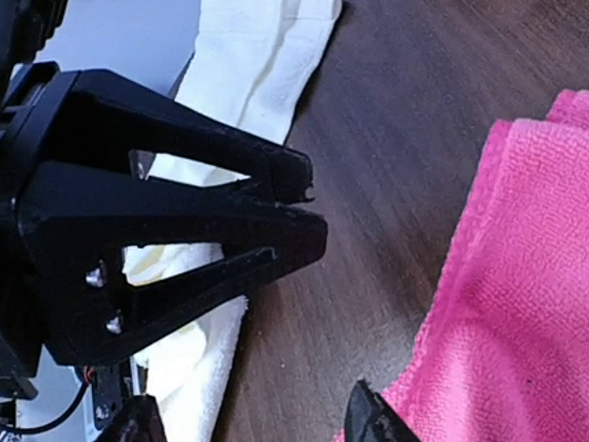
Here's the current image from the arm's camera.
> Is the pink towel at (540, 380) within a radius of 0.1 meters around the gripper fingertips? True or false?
true
